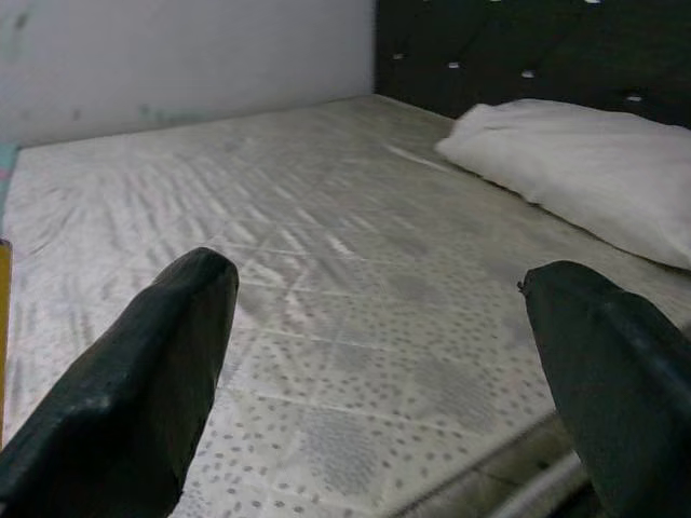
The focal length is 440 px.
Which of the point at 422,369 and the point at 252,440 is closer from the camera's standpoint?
the point at 252,440

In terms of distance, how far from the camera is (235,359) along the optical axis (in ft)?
1.773

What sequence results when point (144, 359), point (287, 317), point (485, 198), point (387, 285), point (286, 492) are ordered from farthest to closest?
point (485, 198)
point (387, 285)
point (287, 317)
point (286, 492)
point (144, 359)

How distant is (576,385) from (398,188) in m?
0.906

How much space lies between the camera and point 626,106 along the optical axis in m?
1.003

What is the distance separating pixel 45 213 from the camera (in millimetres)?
873

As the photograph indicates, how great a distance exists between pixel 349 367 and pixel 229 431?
0.501 ft

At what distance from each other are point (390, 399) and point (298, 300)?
0.695 ft

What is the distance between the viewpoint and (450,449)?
0.440 m

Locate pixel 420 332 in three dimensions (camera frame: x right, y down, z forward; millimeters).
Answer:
(97, 104, 581)

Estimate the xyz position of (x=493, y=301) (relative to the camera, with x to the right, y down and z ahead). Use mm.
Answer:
(212, 69, 636)

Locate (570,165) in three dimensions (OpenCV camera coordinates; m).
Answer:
(0.407, -0.161, 0.800)

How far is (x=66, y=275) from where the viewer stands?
696mm

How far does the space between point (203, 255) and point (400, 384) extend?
450 millimetres

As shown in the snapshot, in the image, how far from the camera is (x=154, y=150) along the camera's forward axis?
3.893 ft

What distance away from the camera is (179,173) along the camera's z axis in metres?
1.049

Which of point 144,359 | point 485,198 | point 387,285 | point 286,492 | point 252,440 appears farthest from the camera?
point 485,198

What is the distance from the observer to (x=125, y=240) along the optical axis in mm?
786

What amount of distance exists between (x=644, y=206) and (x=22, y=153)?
1422 mm

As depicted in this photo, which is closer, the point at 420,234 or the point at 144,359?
the point at 144,359

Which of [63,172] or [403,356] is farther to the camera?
[63,172]

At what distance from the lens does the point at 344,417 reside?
0.471 meters

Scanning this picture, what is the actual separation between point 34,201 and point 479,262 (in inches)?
35.72
